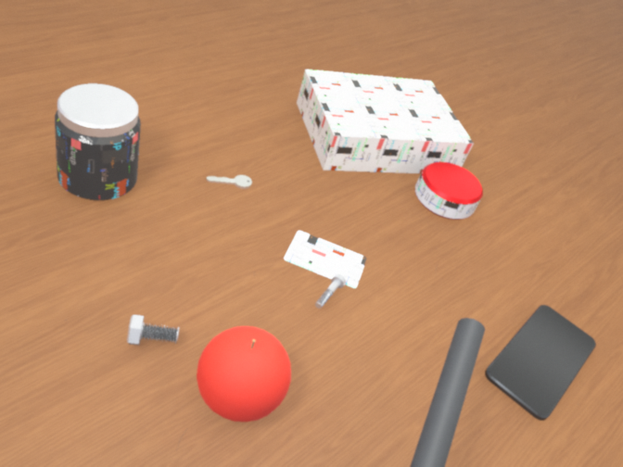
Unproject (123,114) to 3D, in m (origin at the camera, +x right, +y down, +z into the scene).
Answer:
(-0.193, -0.122, 0.636)

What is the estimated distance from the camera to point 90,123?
613mm

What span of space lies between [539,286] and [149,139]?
0.516m

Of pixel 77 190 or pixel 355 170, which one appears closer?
pixel 77 190

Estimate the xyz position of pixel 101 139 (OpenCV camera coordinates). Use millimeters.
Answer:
(-212, -95, 625)

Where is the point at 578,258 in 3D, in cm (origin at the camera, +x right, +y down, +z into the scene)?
(35.3, 3.4, 81.7)

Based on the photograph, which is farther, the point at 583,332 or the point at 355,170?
the point at 355,170

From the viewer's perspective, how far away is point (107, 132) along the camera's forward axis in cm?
62.1

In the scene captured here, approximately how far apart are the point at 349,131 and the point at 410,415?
376 millimetres

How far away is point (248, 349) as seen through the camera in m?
0.499

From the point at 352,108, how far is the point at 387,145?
7.3 centimetres

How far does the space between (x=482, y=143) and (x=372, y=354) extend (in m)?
0.489

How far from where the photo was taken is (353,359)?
60.9cm

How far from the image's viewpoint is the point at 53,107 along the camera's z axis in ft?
2.563

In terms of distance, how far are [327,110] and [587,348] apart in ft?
1.405

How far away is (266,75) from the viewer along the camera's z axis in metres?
0.965

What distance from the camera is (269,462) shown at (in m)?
0.512

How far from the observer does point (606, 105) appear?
3.916ft

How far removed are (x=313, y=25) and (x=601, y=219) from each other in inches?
23.59

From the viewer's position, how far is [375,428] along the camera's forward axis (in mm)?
559
